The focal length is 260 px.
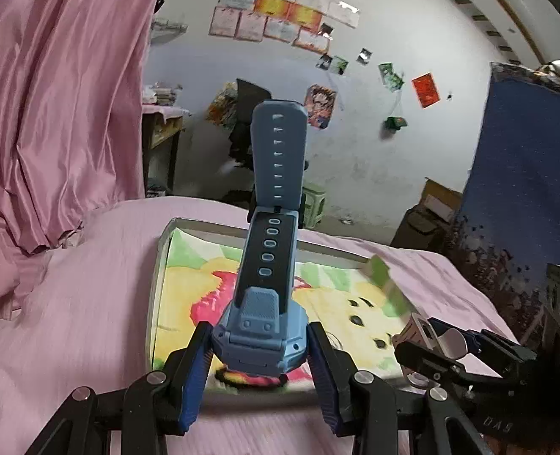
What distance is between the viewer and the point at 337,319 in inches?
11.90

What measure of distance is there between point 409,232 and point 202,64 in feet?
6.024

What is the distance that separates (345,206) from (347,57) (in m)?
1.381

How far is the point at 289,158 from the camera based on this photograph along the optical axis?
4.61 inches

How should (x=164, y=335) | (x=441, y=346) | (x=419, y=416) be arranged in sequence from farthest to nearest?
1. (x=164, y=335)
2. (x=441, y=346)
3. (x=419, y=416)

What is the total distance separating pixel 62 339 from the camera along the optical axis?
0.142m

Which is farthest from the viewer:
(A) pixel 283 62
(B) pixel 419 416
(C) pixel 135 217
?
(A) pixel 283 62

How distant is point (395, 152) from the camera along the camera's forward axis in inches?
89.40

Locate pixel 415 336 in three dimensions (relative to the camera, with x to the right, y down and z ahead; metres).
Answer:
(0.111, 0.083, 0.176)

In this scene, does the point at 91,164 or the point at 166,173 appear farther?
the point at 166,173

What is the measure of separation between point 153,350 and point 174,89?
6.182 ft

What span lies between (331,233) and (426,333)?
201.0 centimetres

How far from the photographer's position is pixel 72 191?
0.489 metres

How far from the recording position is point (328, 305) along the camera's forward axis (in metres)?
0.320

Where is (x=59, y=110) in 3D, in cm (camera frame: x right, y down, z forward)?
(-59.6, -36.1, 47.6)

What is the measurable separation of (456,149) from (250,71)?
235.1cm

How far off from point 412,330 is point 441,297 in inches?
14.51

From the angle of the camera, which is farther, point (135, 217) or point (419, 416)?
point (135, 217)

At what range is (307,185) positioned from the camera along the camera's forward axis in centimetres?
207.6

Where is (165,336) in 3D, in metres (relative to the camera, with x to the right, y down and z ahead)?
(-0.098, 0.091, 0.192)

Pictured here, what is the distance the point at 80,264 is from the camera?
23.7 centimetres

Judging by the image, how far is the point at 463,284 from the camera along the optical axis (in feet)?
1.860

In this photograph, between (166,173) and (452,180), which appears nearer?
(166,173)
